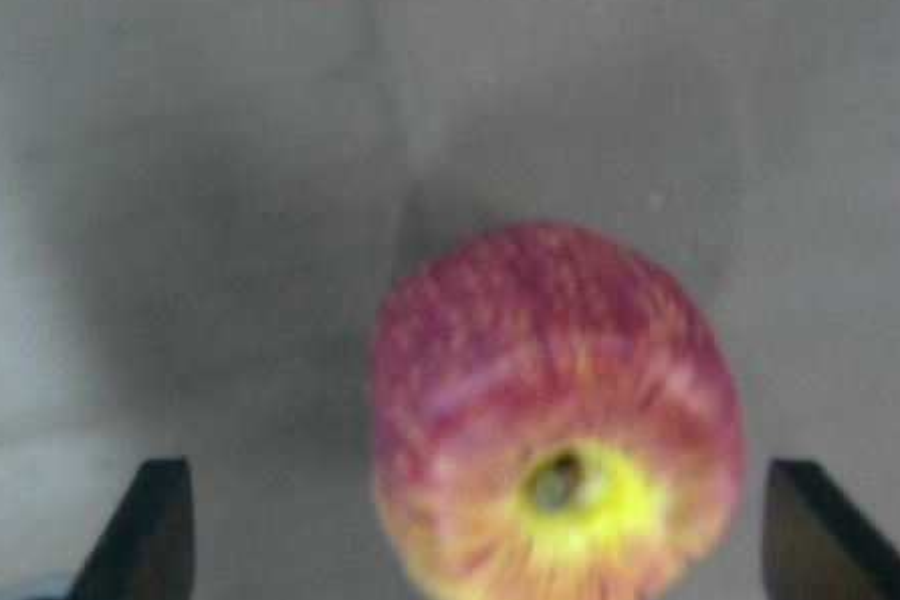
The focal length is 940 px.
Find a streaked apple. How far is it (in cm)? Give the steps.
Position in the image: (557, 431)
Endpoints: (373, 435), (742, 424)
Apparent size = √((742 - 373)² + (435 - 424)²) = 369 px
Actual size ≈ 5.9 cm
Depth = focal length × actual size / apparent size = 940 × 5.9 / 369 = 15.0 cm
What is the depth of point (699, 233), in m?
0.198
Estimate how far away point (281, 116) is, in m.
0.194
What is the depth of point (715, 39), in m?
0.188
